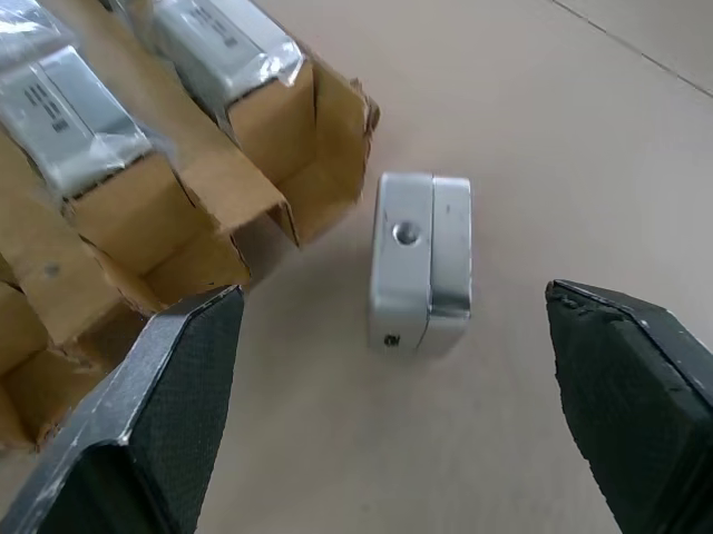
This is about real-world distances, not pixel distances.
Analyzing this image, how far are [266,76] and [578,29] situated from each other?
0.492 ft

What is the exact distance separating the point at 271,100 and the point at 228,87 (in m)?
0.012

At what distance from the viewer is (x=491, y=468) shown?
0.115 meters

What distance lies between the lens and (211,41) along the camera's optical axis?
0.414ft

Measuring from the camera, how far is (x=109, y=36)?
0.141 metres

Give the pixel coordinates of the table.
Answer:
(535,111)

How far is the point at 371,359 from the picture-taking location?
126 millimetres

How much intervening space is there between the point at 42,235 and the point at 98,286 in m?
0.023

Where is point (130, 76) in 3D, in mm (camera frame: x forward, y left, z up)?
(136, 69, 60)

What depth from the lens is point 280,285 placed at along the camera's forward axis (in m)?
0.136

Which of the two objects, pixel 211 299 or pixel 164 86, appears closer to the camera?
pixel 211 299

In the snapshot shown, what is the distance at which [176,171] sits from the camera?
115 mm

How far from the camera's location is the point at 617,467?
7.1 cm

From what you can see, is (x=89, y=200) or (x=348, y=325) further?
(x=348, y=325)

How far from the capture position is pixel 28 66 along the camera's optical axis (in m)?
0.123

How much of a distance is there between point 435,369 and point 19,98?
136 mm

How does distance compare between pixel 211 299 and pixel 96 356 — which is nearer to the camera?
pixel 211 299

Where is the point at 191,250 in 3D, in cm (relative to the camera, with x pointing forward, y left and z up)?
(12.5, 4.6, 0.4)
